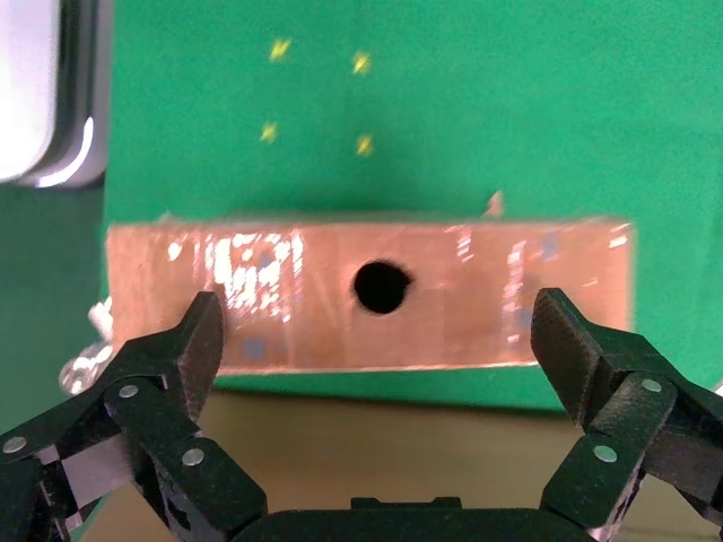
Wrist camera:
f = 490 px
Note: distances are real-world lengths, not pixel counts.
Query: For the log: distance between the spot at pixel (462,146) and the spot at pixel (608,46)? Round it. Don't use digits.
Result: Fourteen centimetres
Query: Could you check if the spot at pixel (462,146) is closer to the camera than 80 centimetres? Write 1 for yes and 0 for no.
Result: 1
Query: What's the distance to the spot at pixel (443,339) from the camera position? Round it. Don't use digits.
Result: Twenty-five centimetres
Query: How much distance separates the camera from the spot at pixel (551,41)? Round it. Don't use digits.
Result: Thirty-nine centimetres
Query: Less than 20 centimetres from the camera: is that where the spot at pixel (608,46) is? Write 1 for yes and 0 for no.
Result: 0
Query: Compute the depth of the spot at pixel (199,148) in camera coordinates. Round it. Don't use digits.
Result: Thirty-nine centimetres
